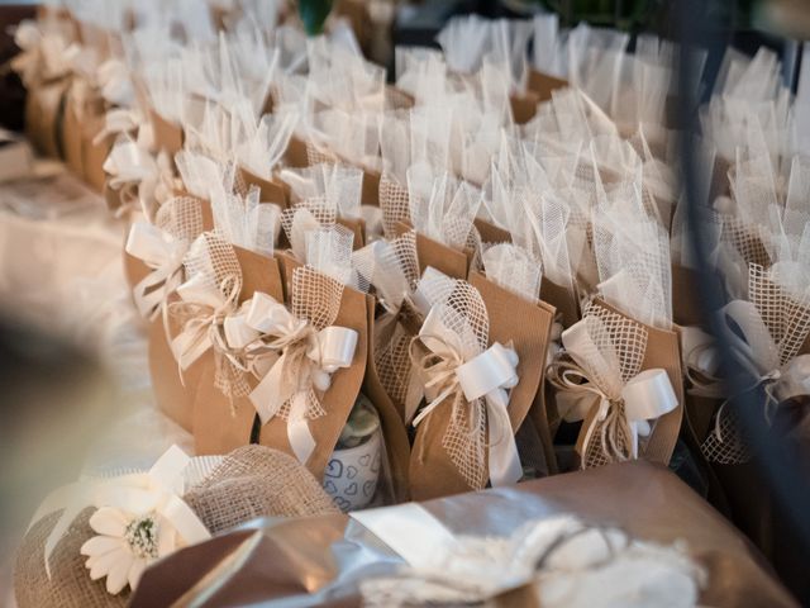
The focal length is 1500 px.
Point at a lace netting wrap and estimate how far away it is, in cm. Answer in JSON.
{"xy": [467, 346], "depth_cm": 91.9}
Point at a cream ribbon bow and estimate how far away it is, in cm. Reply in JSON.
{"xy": [472, 389], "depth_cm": 90.9}
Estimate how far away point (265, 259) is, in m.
0.992
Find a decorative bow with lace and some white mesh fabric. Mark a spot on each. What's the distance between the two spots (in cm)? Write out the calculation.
Decorative bow with lace: at (468, 388), depth ~ 91.0 cm
White mesh fabric: at (608, 376), depth ~ 90.4 cm
Difference in the image plane ~ 8.4 cm
Depth difference = 91.0 - 90.4 = 0.6 cm
Distance = sqrt(difference in the image plane**2 + depth difference**2) = sqrt(8.4**2 + 0.6**2) = 8.4 cm
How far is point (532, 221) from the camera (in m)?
0.978
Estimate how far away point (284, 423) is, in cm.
97.7
